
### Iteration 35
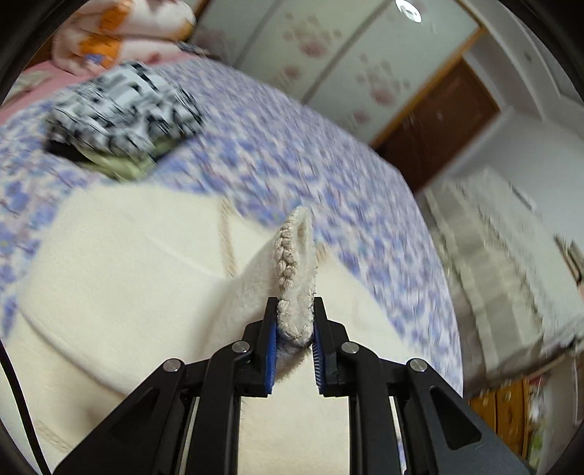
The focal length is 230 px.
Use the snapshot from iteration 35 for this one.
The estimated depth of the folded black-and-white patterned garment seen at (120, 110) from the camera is thirty-one centimetres.

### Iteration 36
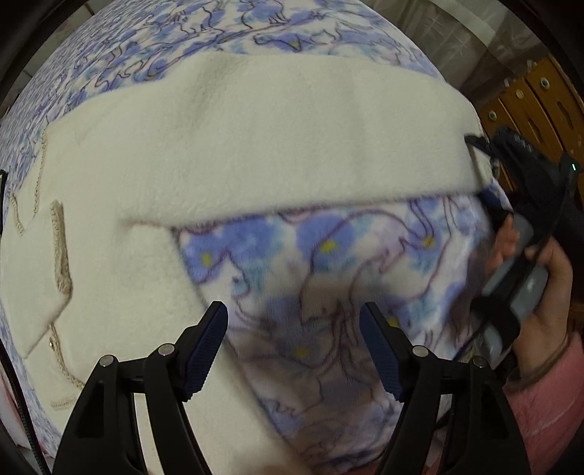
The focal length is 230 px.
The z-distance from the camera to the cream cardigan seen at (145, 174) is eighteen centimetres.
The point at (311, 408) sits seventeen centimetres from the camera.
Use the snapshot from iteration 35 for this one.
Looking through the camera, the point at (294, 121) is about ninety-three centimetres away.

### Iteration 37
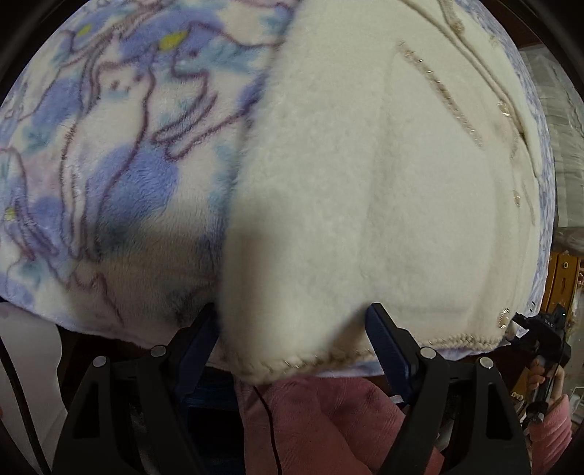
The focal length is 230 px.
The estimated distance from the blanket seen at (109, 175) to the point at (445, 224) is twenty-one centimetres.
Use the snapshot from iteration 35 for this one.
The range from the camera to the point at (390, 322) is forty-four centimetres.

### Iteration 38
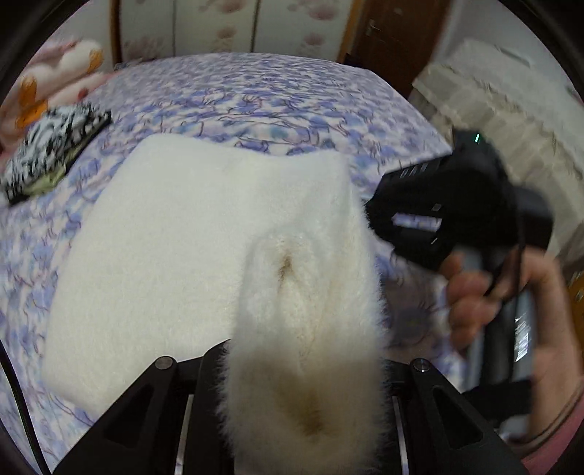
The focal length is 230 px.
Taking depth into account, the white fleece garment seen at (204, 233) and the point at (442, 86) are one hundred sixty centimetres apart.
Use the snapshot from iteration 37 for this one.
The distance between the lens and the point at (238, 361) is ten centimetres.

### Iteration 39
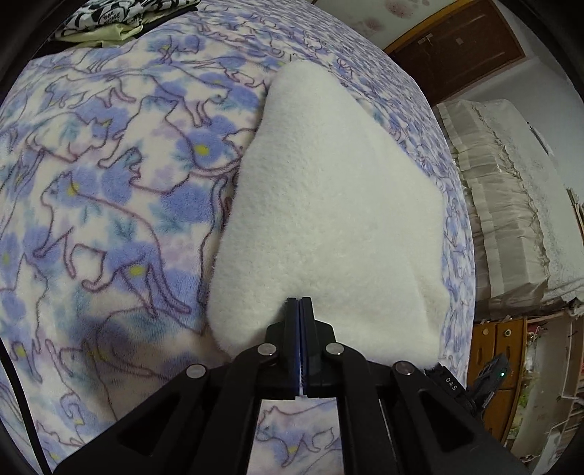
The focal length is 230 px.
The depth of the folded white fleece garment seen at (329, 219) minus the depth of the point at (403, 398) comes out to eleven centimetres.
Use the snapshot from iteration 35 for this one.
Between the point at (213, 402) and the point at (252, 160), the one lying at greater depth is the point at (252, 160).

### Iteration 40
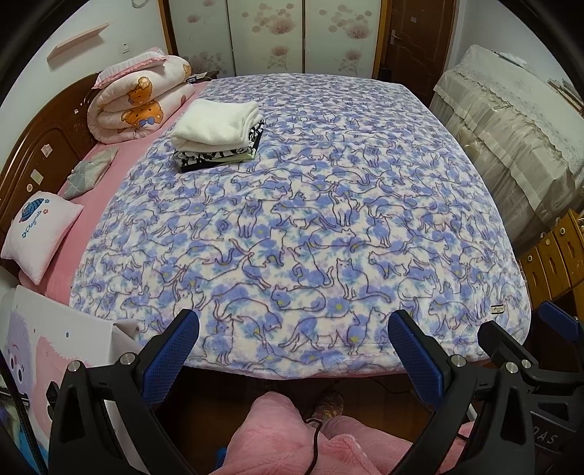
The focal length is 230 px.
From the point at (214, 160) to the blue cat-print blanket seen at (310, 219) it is forty centimetres.
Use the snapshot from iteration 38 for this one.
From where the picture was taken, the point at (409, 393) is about six centimetres away.
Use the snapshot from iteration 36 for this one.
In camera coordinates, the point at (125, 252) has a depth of eighteen centimetres.
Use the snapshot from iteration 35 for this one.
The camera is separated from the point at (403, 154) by two hundred thirty centimetres.
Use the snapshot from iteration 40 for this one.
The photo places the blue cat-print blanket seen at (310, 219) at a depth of fifty-seven centimetres.
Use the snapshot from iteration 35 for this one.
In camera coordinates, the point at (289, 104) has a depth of one hundred twelve centimetres.
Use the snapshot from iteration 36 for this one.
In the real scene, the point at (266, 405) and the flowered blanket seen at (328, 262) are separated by fourteen centimetres, point to point.
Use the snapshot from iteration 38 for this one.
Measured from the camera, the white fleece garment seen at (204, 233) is eighteen centimetres away.
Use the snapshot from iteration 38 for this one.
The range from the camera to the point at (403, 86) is one hundred eighty centimetres.
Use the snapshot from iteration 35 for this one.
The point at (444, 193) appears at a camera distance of one hundred forty-four centimetres.
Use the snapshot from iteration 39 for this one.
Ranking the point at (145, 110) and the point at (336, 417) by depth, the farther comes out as the point at (336, 417).
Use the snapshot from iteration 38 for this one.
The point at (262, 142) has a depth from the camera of thirty-three centimetres.
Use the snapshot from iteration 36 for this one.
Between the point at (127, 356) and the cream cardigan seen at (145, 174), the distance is nineteen centimetres.
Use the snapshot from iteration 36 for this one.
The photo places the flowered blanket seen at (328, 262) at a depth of seventeen centimetres.
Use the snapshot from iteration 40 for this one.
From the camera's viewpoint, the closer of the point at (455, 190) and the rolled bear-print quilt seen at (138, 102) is the point at (455, 190).
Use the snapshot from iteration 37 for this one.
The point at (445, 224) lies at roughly thirteen centimetres from the camera.
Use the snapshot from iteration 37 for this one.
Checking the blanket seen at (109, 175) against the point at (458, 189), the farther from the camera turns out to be the point at (458, 189).
